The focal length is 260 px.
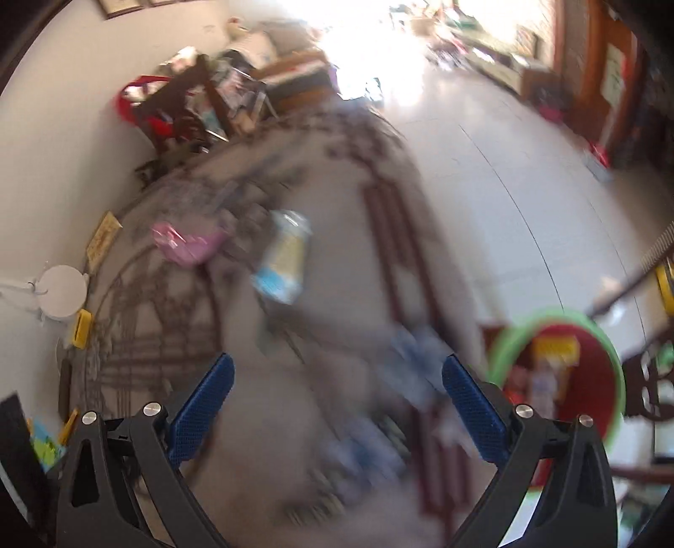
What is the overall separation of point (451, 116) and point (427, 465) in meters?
1.977

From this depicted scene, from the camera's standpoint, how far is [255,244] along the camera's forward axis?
0.303 metres

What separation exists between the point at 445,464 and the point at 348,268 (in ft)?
0.664

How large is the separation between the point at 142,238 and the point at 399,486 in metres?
0.574

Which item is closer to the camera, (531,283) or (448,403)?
(448,403)

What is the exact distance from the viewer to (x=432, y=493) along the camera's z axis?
5.85 inches

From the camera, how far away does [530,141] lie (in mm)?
1164

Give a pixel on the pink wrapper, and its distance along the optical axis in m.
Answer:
[188, 244], 0.289 m

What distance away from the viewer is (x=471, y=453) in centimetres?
15.5

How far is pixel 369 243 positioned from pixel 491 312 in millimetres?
851

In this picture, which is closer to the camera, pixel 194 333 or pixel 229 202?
pixel 194 333

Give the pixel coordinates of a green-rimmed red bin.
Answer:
(512, 337)

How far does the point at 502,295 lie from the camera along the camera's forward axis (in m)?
0.890

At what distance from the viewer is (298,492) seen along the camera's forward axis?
17.5 centimetres

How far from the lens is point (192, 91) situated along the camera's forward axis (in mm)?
674

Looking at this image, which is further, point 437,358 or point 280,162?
point 280,162

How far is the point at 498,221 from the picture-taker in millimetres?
1020

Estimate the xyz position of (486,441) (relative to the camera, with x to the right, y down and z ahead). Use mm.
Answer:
(50, 53, 64)

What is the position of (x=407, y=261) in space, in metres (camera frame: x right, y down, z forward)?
(0.067, -0.022, 0.241)
